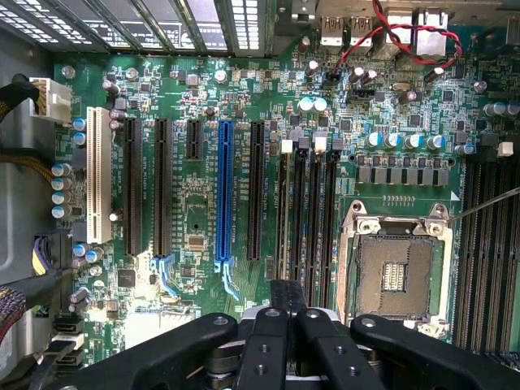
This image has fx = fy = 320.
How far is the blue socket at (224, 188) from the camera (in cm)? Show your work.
Real size: about 8.9 cm
Opposite edges: (222, 262), (226, 119)
Apparent size = sqrt((226 - 222)^2 + (262 - 119)^2) = 143 px
Depth = focal length * real size / apparent size = 320 * 8.9 / 143 = 19.9 cm
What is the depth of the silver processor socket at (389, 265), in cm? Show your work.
Real size: about 7.7 cm
Opposite edges: (338, 262), (449, 270)
Apparent size = sqrt((449 - 338)^2 + (270 - 262)^2) = 111 px
Depth = focal length * real size / apparent size = 320 * 7.7 / 111 = 22.2 cm
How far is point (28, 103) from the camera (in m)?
0.192
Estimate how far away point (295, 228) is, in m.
0.211
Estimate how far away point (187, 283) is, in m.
0.216
